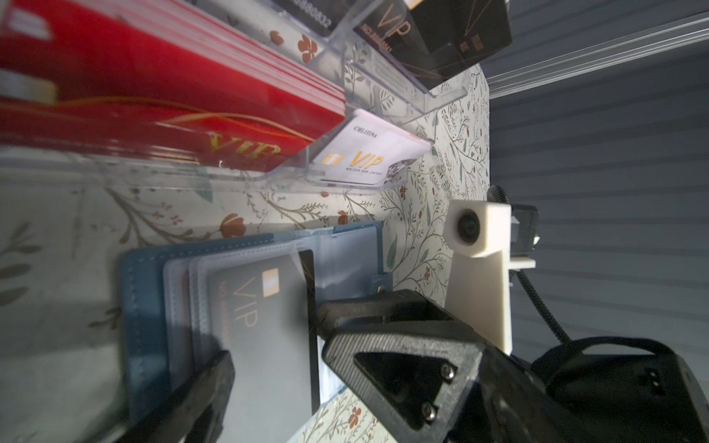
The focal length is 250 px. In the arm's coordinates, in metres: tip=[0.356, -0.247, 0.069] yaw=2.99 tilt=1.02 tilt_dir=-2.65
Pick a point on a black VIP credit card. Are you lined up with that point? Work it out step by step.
Black VIP credit card: pixel (264, 326)
Spot straight below the gripper: (277, 337)
Error right in the picture ≈ -0.007 m
Error up in the picture ≈ 0.007 m
Picture right, in the arm's axes = (cos(yaw), sin(yaw)) = (cos(2.99), sin(2.99)) = (-0.989, 0.151)
Picture up, in the arm's axes = (-sin(yaw), cos(yaw)) = (-0.151, -0.989)
Move = error right * picture right + error up * picture up = -0.007 * (-0.989, 0.151) + 0.007 * (-0.151, -0.989) = (0.006, -0.008) m
Goal = tip + move = (0.356, -0.247) + (0.006, -0.008) = (0.362, -0.255) m
Length of the move = sqrt(0.006^2 + (-0.008)^2) = 0.010 m
Lined up (within 0.02 m)? 0.010 < 0.02, so yes
